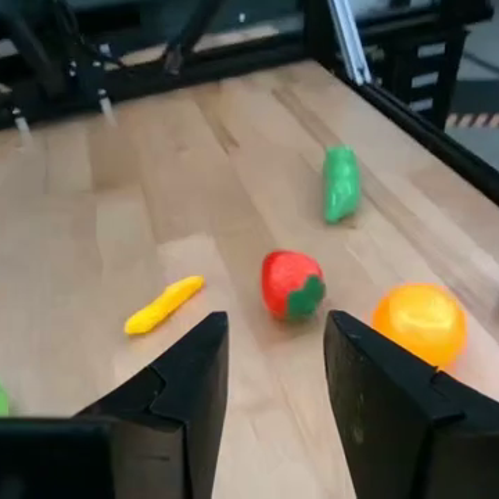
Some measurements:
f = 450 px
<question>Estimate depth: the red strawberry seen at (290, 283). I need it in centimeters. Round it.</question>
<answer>28 centimeters from the camera.</answer>
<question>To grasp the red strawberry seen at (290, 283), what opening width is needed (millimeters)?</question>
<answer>40 millimeters, roughly.</answer>
